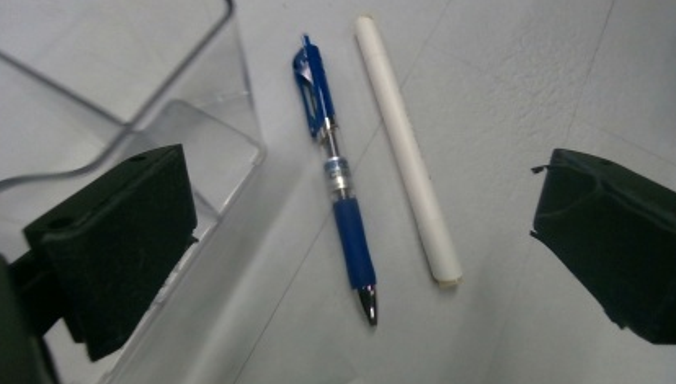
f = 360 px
Can you estimate how far the white stick at (407, 152) is from the blue pen at (338, 170), in centimetres?
Answer: Roughly 3.4 centimeters in a straight line.
Measure how far point (507, 154) and point (657, 51) are from each other. In centimetres, please.
Answer: I get 12.9 centimeters.
I need to know: is the white stick at (407, 152) over 8 centimeters from the camera?
Answer: Yes.
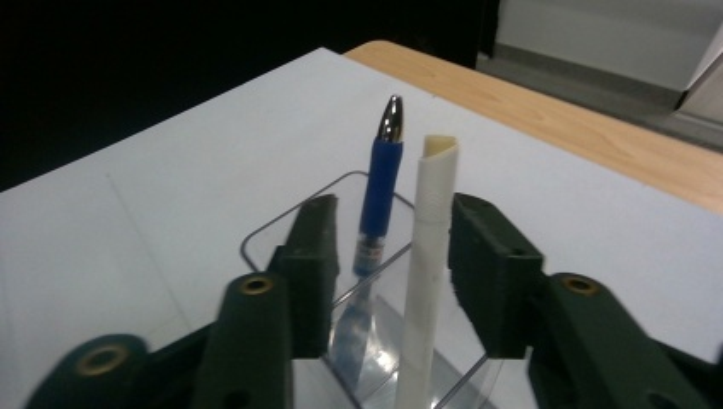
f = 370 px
Can you estimate how far the blue pen at (381, 191) is from the white pen at (430, 224), in centimetres?
Answer: Roughly 4.0 centimeters in a straight line.
Measure how far point (222, 46) and point (500, 55) are from each other. In centimetres, please.
Answer: I get 156.2 centimeters.
I need to know: is the blue pen at (381, 191) over 30 centimeters from the camera?
Answer: No.
